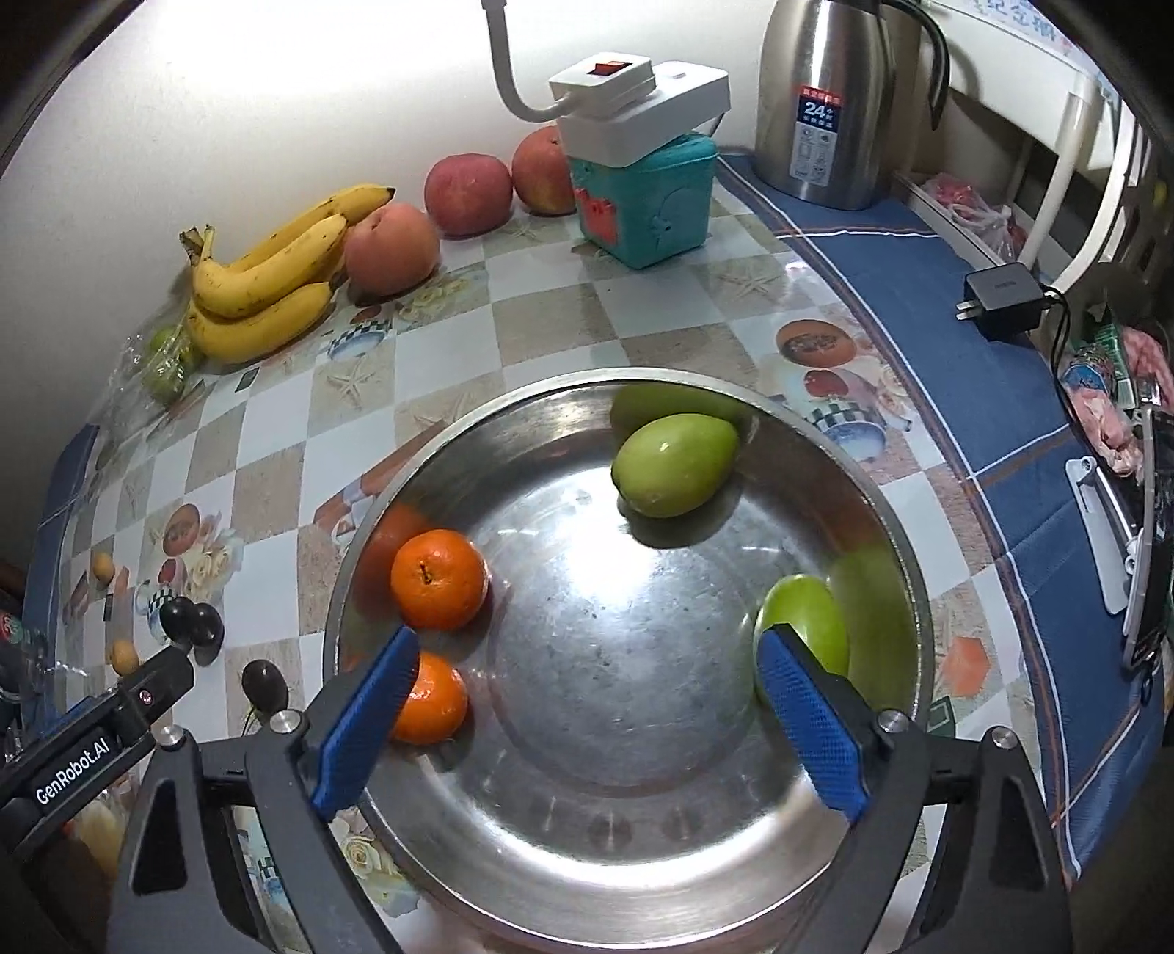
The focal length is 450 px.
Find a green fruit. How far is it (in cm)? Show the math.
Location: (679, 459)
Endpoints: (627, 502), (725, 420)
Size in pixels = sqrt((725 - 627)^2 + (502 - 420)^2) = 128 px
Actual size ≈ 5.3 cm
Depth = focal length * actual size / size in pixels = 450 * 5.3 / 128 = 18.6 cm
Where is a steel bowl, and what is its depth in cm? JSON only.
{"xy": [617, 793], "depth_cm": 14.9}
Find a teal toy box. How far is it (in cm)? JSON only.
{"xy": [646, 210], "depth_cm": 22.6}
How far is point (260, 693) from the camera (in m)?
0.162
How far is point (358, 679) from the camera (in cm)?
8.0
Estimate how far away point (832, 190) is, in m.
0.288
